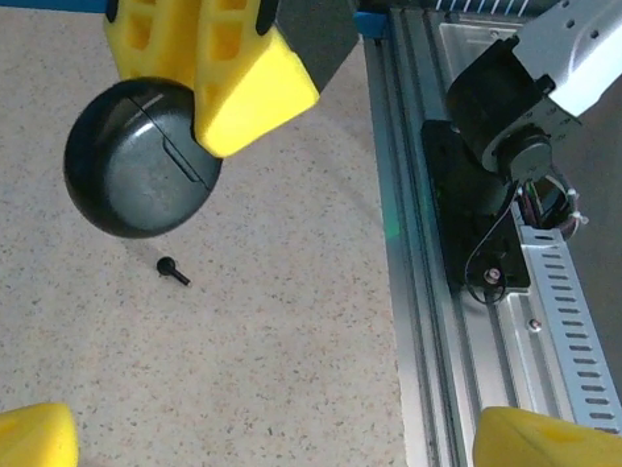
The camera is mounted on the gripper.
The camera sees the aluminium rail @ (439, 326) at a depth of 16.9 inches.
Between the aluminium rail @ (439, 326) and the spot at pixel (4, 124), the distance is 17.9 inches.
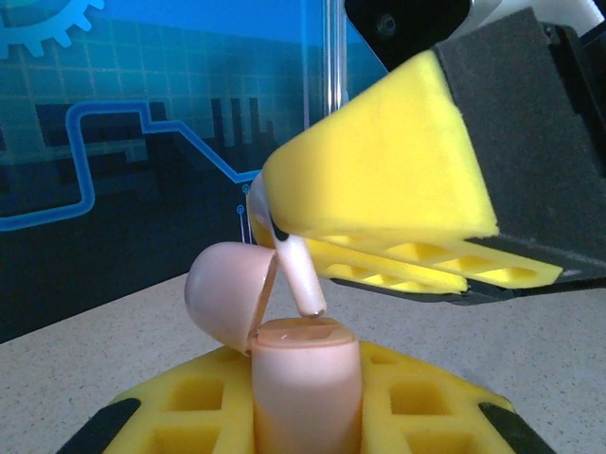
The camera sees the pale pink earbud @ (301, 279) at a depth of 2.8 inches.
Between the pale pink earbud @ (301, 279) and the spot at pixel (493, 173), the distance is 1.5 inches.
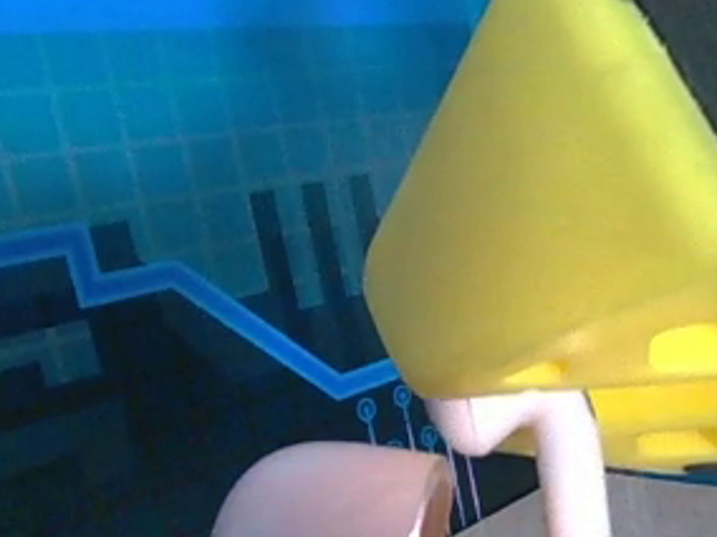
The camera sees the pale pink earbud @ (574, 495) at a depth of 3.6 inches.
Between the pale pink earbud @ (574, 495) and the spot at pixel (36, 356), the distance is 21.6 inches.
